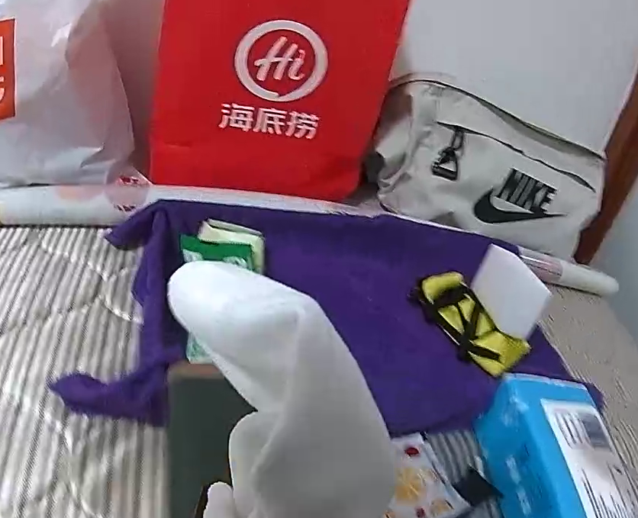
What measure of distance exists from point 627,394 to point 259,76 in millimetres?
508

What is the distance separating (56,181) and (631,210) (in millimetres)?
845

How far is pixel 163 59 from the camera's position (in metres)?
0.399

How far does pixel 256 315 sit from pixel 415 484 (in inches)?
9.11

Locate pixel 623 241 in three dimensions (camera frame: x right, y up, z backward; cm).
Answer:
(53.9, 6.7, -71.3)

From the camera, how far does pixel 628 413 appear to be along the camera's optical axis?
15.96 inches

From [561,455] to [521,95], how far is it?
0.561 m

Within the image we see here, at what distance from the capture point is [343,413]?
0.076 metres

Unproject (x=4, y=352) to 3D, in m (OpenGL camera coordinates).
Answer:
(-0.208, -0.051, -0.257)

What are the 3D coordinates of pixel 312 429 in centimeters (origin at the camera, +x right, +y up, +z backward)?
(-0.1, -2.8, -7.4)

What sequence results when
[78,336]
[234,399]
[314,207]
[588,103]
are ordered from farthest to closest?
[588,103], [314,207], [78,336], [234,399]

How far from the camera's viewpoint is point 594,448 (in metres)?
0.253

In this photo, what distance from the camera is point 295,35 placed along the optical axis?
0.413 metres

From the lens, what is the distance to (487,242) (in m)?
0.477

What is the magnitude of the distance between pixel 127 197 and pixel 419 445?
0.310 meters

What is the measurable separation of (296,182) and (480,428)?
1.030 feet

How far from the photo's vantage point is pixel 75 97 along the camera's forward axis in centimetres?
34.7

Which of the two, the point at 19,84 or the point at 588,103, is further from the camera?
the point at 588,103

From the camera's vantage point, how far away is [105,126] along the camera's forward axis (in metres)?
0.397

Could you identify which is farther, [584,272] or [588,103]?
[588,103]

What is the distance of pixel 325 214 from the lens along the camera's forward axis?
43.1cm

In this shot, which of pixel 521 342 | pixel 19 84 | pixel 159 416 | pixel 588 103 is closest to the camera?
pixel 159 416
